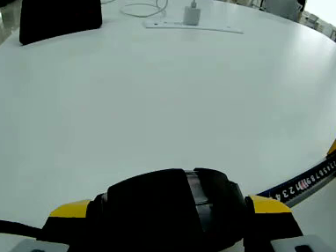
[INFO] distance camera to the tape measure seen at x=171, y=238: 6 cm.
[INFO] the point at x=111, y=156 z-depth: 18 cm.
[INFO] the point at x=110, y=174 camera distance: 16 cm.
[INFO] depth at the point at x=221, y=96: 25 cm.
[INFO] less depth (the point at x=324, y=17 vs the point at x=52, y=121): The point at x=52, y=121.
